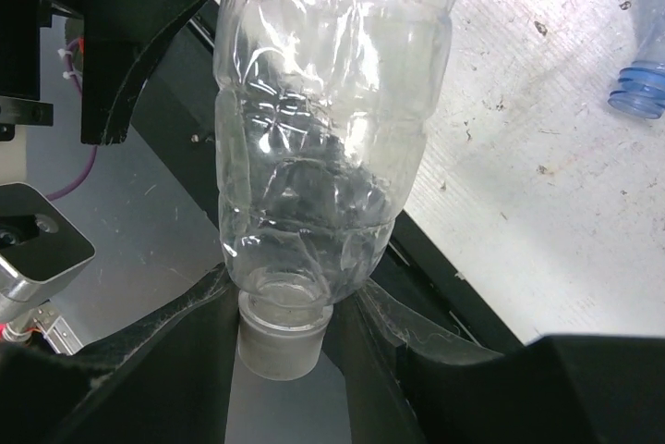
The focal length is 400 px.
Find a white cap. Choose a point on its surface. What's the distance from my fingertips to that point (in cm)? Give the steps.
Where the fingertips would meet: at (289, 270), depth ≈ 14.9 cm
White cap: at (279, 351), depth ≈ 11.4 cm
Ahead = object depth - fingertip depth = 11.4 - 14.9 = -3.5 cm
Right of the fingertips ≈ -0.2 cm
Down from the fingertips ≈ 1.9 cm
Total distance = √(ahead² + right² + down²) = √((-3.5)² + (-0.2)² + 1.9²) = 4.0 cm
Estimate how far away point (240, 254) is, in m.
0.107
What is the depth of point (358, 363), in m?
0.095
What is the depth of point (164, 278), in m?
0.503
